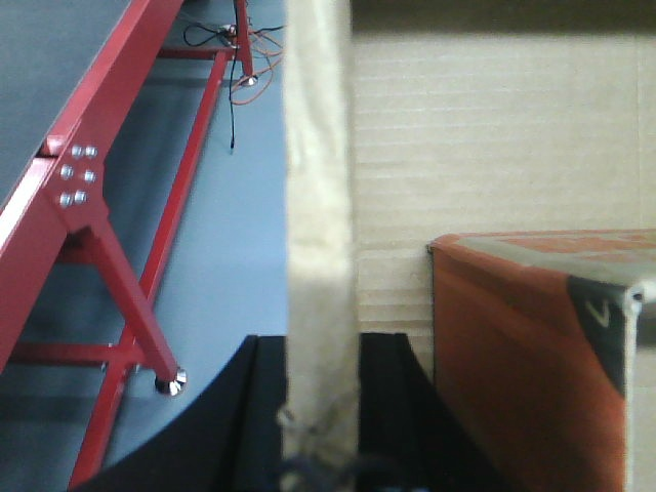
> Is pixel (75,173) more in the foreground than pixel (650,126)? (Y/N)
N
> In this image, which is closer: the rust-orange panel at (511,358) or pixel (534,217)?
the rust-orange panel at (511,358)
